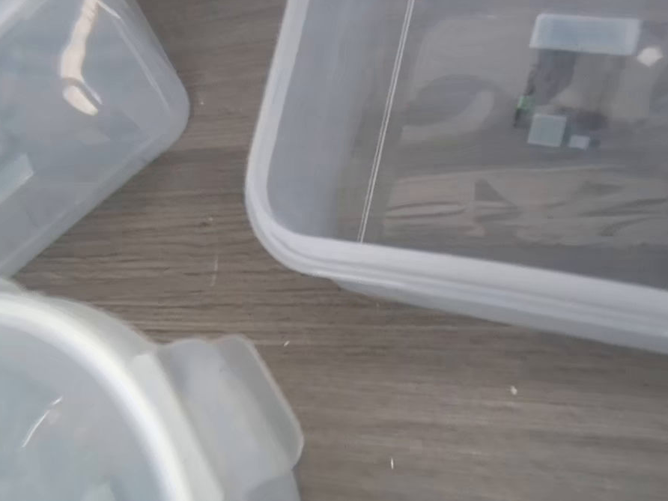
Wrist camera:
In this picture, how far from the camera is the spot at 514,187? Depth: 19.5 cm.
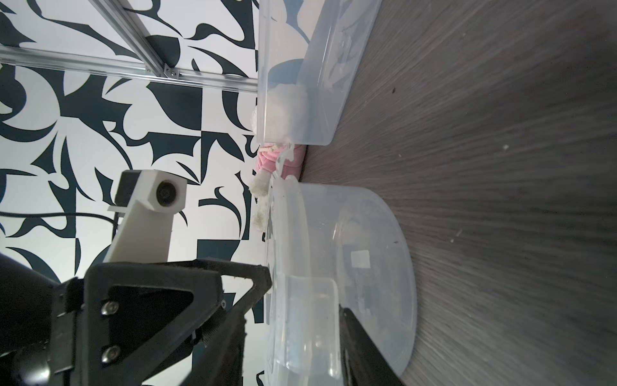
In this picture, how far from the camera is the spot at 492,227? Depth: 9.0 cm.
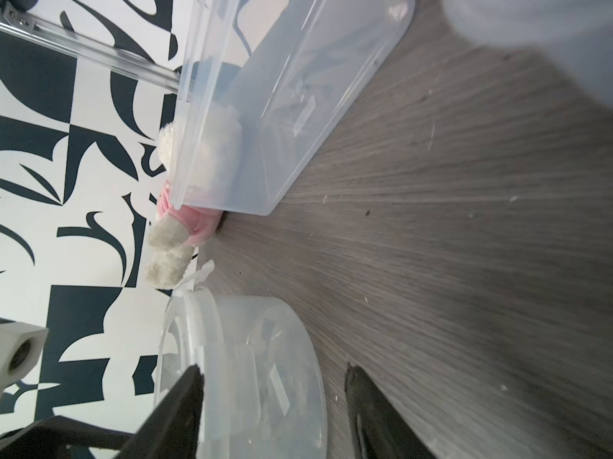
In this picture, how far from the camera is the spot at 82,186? Depth: 52.6 cm.
